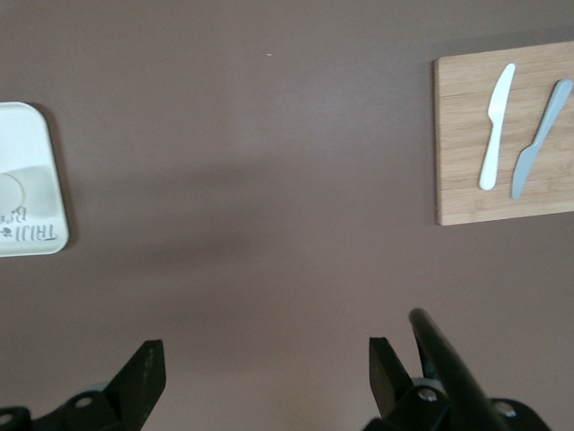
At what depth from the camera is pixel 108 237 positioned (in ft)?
1.73

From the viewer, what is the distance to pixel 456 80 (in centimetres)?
46.9

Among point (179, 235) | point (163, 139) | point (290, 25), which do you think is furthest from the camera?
point (179, 235)

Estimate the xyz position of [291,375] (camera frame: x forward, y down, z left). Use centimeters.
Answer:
(58.4, 26.8, -0.3)

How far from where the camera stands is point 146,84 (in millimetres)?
480

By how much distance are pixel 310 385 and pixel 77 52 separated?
618 mm

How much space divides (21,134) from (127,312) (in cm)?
30.5

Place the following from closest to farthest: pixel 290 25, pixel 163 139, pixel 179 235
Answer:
pixel 290 25 → pixel 163 139 → pixel 179 235

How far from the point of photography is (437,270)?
545 millimetres

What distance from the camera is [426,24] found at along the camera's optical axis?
0.47 metres

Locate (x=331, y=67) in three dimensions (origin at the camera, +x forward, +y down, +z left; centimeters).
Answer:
(47.8, -20.6, -5.8)

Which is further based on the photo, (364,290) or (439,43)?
(364,290)

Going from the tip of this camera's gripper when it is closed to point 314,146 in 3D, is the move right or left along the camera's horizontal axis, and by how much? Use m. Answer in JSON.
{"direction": "right", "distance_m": 0.047}

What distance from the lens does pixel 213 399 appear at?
0.59 meters

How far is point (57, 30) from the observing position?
463 mm

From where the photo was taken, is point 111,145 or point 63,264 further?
point 63,264

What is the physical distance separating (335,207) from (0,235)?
0.51m

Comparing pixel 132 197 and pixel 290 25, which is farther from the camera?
pixel 132 197

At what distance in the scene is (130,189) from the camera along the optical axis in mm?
512

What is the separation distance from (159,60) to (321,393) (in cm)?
58.0

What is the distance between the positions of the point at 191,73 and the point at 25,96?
0.24 m

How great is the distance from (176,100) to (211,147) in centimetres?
8.0

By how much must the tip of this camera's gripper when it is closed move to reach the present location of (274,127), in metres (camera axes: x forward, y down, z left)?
(0.331, -0.186, 0.010)

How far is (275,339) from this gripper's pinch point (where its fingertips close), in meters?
0.43

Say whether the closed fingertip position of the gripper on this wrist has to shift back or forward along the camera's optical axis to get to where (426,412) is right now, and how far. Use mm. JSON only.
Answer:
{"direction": "back", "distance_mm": 68}

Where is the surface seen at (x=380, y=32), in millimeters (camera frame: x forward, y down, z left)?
(469, -250, -124)

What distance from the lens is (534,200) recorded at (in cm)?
50.9
